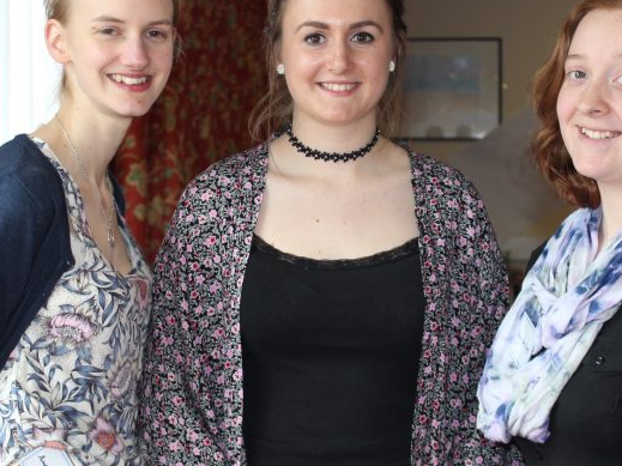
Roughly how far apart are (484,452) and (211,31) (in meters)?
3.87

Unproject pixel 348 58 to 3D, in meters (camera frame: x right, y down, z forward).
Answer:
(0.07, -0.32, 1.99)

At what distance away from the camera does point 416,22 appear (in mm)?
7430

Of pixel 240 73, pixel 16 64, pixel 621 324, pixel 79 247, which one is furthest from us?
pixel 240 73

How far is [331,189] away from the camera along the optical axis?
2075 mm

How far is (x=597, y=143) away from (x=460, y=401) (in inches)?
25.1

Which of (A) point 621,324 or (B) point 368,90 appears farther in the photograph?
(B) point 368,90

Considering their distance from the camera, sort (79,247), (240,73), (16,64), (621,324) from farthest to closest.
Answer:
(240,73) > (16,64) > (79,247) > (621,324)

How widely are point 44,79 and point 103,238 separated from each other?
1.87m

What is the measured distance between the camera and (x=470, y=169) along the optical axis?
24.3 feet

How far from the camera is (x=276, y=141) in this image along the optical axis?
217cm

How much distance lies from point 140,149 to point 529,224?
12.6 feet

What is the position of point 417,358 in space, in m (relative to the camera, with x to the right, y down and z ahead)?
(0.19, 0.23, 1.97)

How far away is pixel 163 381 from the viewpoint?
1992 millimetres

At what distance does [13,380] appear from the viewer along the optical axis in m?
1.74

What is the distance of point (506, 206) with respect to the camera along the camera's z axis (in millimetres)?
7419

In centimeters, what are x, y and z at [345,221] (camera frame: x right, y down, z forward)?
(6, -2, 203)

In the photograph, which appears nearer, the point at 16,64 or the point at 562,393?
the point at 562,393

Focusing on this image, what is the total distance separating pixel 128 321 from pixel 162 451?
243 mm

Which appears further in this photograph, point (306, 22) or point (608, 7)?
point (306, 22)

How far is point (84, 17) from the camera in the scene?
6.46 ft

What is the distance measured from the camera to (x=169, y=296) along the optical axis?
2.01 m

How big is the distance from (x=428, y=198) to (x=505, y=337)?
0.38 m
